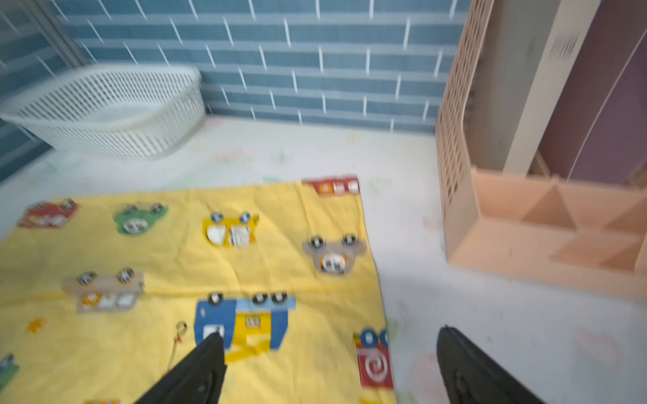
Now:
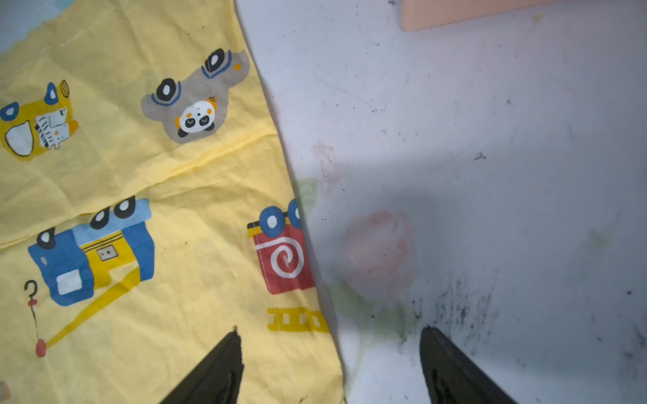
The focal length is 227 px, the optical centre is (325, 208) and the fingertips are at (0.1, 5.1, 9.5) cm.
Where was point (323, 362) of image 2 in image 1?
out of view
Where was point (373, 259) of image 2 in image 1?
[430, 383]
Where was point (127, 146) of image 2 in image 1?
[286, 262]
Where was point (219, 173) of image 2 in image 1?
[340, 298]
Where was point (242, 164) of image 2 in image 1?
[354, 298]
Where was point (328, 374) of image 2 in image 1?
out of view
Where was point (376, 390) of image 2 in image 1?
out of view
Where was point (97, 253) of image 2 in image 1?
[245, 320]
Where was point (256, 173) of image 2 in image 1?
[363, 305]
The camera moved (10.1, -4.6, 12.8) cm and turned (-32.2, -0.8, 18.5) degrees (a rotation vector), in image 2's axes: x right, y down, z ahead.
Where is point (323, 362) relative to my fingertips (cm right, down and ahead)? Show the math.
Same point in image 1: out of view, so can't triangulate
Estimated depth ~ 13.0 cm
Right of the camera ~ -0.1 cm
Down from the camera ~ 8.2 cm
From the fingertips = (right, down, depth) - fingertips = (-0.1, 8.2, 13.0) - (0.1, 5.1, 9.5) = (-0.2, 3.1, 3.5) cm
Between the fingers? no
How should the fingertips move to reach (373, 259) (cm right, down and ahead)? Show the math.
Same point in image 1: (430, 383)
Lens distortion: small
Corrected for the turn = (430, 383) rotated by (32.2, 0.8, -18.5) degrees = (438, 199)
Parallax in x = 438 - 373 = 65 px
Pixels from centre = 438 - 325 = 113 px
Depth = (focal length * move right - pixels from centre * move ahead) / parallax = (227 * 10.1 - 113 * 12.8) / 65 = (2292.7 - 1446.4) / 65 = 846.3 / 65 = 13.0 cm
Right of the camera ~ 2.7 cm
Down from the camera ~ 2.7 cm
From the fingertips = (right, down, depth) - fingertips = (2.7, 2.7, 13.0) - (0.1, 5.1, 9.5) = (2.6, -2.4, 3.5) cm
Between the fingers? no
